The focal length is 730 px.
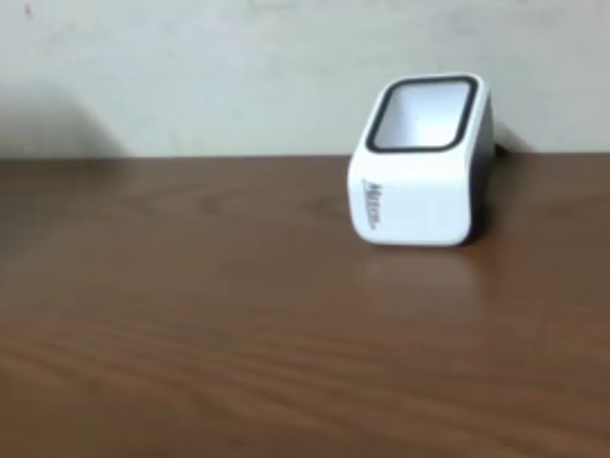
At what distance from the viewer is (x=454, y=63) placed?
24.07 inches

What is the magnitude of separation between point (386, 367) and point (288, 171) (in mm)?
330

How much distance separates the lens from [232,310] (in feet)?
1.60

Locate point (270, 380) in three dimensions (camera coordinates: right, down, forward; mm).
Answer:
(-19, 86, 412)

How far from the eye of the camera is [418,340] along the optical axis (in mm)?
413

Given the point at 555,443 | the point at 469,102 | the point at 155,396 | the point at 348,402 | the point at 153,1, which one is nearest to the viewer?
the point at 555,443

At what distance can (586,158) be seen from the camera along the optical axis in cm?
57.9

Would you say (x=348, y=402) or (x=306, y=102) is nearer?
(x=348, y=402)

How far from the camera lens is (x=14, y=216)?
738mm

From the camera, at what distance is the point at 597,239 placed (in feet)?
1.53

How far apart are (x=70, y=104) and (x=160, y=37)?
0.539 ft

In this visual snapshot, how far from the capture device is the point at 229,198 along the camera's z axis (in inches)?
26.08

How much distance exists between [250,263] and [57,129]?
1.418ft

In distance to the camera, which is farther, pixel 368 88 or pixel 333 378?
pixel 368 88

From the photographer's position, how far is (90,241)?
64.6 cm

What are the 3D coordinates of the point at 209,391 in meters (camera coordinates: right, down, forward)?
(-0.053, 0.092, 0.414)

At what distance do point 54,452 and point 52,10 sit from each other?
1.740 feet

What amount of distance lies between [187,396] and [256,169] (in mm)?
335

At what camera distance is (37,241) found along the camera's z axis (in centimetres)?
67.2

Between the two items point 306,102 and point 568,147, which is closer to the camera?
point 568,147

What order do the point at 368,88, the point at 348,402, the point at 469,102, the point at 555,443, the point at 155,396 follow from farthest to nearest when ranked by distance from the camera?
the point at 368,88, the point at 469,102, the point at 155,396, the point at 348,402, the point at 555,443

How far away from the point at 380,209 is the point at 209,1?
0.31m

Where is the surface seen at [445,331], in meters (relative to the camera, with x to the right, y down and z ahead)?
(0.082, 0.059, 0.413)
